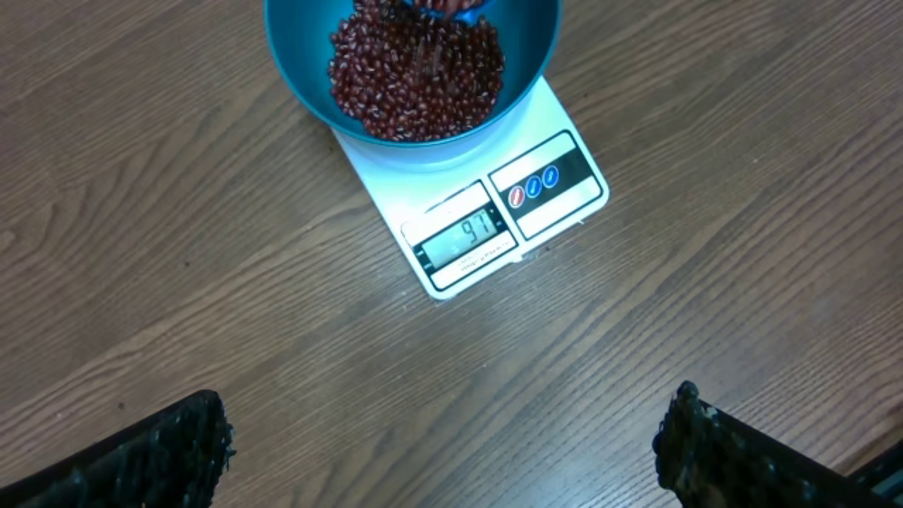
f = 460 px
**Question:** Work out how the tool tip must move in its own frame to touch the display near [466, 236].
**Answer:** right by 10 mm, down by 62 mm and forward by 233 mm

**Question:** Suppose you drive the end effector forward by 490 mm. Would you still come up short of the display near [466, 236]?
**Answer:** nope

